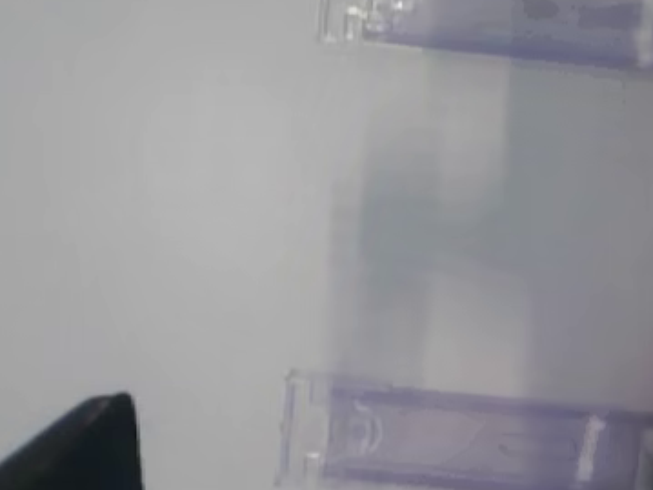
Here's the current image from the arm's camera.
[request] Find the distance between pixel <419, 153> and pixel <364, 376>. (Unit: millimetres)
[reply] 81
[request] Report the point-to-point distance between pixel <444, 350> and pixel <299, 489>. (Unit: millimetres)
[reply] 73
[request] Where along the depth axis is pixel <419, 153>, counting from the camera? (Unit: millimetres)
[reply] 303
